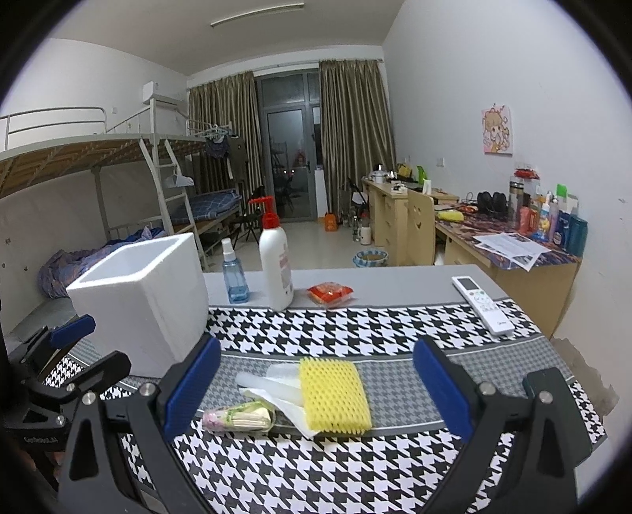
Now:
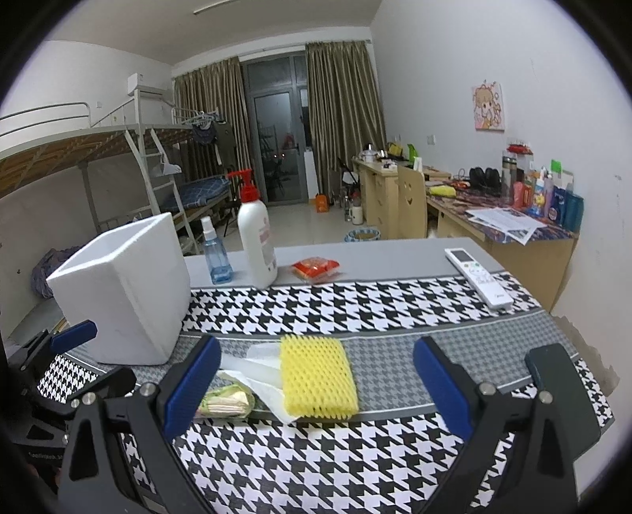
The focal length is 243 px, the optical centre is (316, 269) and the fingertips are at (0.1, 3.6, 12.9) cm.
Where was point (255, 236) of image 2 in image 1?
[275, 261]
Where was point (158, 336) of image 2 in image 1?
[180, 353]
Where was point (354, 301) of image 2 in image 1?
[366, 327]
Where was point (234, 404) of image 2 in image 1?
[258, 419]
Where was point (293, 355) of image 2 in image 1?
[312, 376]
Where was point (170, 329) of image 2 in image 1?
[191, 347]
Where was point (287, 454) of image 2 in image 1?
[305, 465]
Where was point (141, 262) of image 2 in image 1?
[166, 282]
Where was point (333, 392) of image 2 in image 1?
[350, 410]
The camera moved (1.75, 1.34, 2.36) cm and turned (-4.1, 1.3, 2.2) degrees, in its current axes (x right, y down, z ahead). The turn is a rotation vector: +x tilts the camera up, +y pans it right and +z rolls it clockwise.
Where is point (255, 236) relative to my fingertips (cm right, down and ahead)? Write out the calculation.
Same point in image 1: (275, 261)
Lens distortion: too large to triangulate
Depth ≈ 36.5 cm
Right of the camera ≈ -9.4 cm
Down from the camera ≈ -5.2 cm
From the fingertips = (right, down, depth) - fingertips = (-9.4, -5.2, 36.5) - (0.1, 3.6, 12.9) = (-9.5, -8.8, 23.6) cm
Between the fingers? no
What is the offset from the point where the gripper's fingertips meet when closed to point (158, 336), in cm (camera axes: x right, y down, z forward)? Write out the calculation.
Same point in image 1: (180, 353)
Lens distortion: too large to triangulate
Depth ≈ 25.4 cm
Right of the camera ≈ -20.3 cm
Down from the camera ≈ 8.5 cm
From the fingertips = (right, down, depth) - fingertips = (-20.3, 8.5, 25.4) - (0.1, 3.6, 12.9) = (-20.4, 4.9, 12.5) cm
Between the fingers? no
